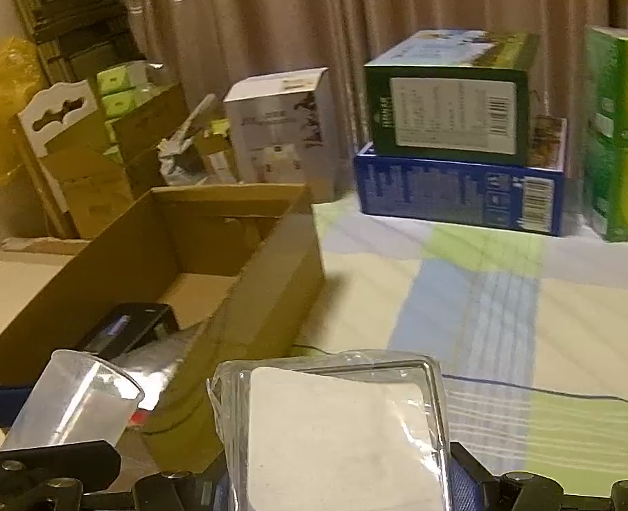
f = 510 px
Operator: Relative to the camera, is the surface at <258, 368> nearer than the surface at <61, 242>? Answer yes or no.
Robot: Yes
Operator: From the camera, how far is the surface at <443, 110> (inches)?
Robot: 23.7 in
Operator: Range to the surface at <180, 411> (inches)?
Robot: 13.2 in
